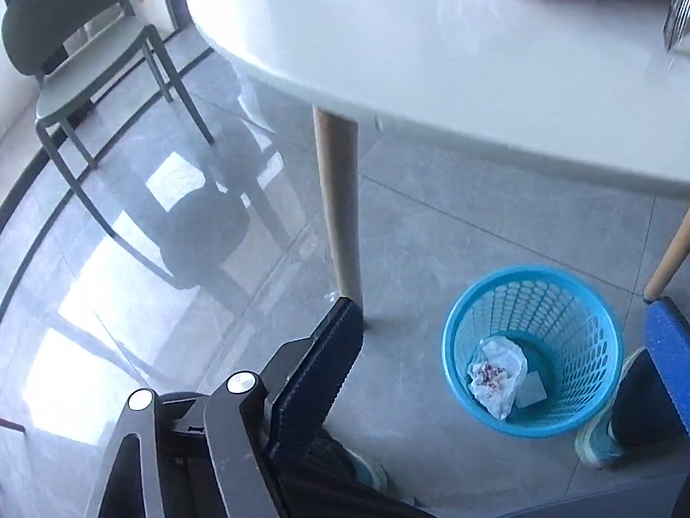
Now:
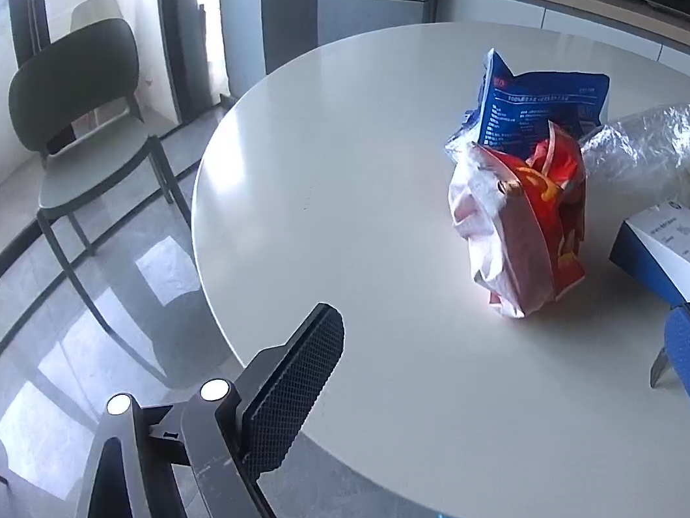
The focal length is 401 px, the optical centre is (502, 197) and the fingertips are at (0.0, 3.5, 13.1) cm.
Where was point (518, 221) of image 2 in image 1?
out of view
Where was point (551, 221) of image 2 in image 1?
out of view
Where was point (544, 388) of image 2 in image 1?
[549, 31]
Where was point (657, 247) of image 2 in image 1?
out of view
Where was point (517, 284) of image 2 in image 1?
out of view
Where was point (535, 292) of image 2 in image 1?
out of view
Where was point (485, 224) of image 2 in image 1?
out of view
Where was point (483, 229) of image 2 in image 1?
out of view
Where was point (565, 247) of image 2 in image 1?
out of view
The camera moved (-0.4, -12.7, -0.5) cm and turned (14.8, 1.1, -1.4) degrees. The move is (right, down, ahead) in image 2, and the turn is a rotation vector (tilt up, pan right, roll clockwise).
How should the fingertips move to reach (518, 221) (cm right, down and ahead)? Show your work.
Same point in image 1: out of view, so can't triangulate
Estimated depth ≈ 20.0 cm
Right of the camera = (x - centre x) * depth / focal length = (518 - 502) * 20.0 / 401 = 0.8 cm
Down from the camera = (y - centre y) * depth / focal length = (221 - 197) * 20.0 / 401 = 1.2 cm
Offset = (right, down, depth) - fingertips = (0.8, 1.2, 20.0) - (0.0, 3.5, 13.1) = (0.8, -2.3, 6.9) cm
Between the fingers? no
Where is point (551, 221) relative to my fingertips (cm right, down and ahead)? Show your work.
Same point in image 1: out of view, so can't triangulate
Estimated depth ≈ 20.8 cm
Right of the camera = (x - centre x) * depth / focal length = (551 - 502) * 20.8 / 401 = 2.5 cm
Down from the camera = (y - centre y) * depth / focal length = (221 - 197) * 20.8 / 401 = 1.2 cm
Offset = (right, down, depth) - fingertips = (2.5, 1.2, 20.8) - (0.0, 3.5, 13.1) = (2.5, -2.3, 7.7) cm
Between the fingers? no
